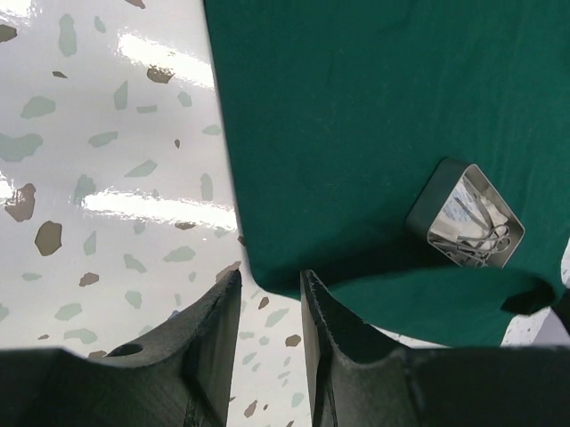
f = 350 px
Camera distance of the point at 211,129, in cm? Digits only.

21.2

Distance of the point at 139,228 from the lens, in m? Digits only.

0.211

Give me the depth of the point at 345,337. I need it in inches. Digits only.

3.1

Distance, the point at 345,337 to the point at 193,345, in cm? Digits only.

3.3

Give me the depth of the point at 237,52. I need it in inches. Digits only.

8.0

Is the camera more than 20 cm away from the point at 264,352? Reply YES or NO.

YES

